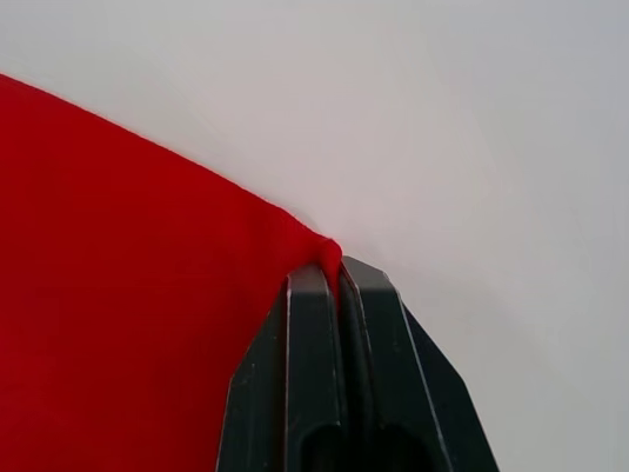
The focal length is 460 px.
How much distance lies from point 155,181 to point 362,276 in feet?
0.203

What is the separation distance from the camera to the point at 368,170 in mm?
107

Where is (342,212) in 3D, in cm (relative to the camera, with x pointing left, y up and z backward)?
(-0.6, 0.5, -10.6)

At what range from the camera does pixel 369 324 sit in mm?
66

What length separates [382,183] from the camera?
10.6 cm

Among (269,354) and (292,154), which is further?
(292,154)

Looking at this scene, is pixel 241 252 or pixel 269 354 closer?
pixel 269 354

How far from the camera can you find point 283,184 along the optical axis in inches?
4.25

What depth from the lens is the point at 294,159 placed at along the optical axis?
4.25 inches

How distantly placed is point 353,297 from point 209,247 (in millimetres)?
46

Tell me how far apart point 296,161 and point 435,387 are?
0.209 feet

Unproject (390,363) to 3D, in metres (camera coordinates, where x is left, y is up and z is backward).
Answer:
(-0.010, -0.017, -0.062)

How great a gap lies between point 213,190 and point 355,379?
0.210 feet

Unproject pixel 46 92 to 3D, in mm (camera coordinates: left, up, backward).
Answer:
(75, 40, -124)

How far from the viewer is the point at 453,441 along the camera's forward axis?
5.6 centimetres

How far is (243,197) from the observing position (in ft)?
0.359

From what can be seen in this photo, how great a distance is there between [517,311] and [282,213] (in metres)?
0.055

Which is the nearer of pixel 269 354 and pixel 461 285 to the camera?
pixel 269 354

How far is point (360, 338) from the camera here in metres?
0.065

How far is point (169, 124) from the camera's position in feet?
0.372

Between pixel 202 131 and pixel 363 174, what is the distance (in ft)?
0.133
